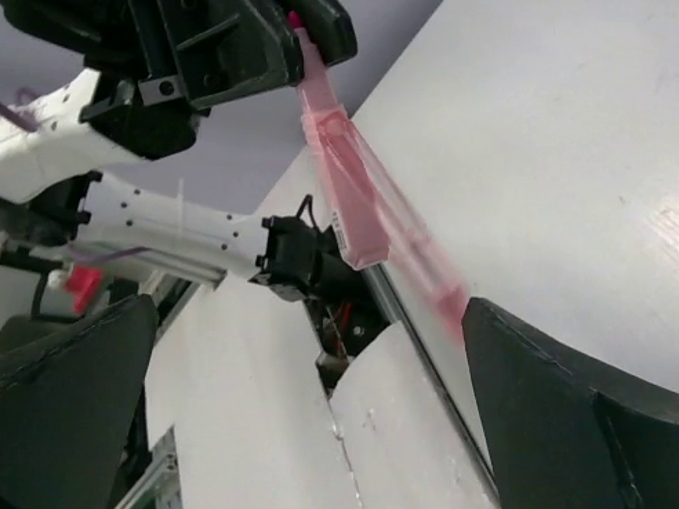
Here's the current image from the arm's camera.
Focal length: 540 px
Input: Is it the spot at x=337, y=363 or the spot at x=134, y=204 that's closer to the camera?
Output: spot at x=134, y=204
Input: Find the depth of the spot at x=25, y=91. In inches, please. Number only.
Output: 27.5
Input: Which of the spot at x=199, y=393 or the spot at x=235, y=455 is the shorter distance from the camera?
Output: spot at x=235, y=455
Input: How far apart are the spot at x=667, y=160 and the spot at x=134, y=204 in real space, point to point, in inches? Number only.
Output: 19.5
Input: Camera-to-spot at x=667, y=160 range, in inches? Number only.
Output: 18.0
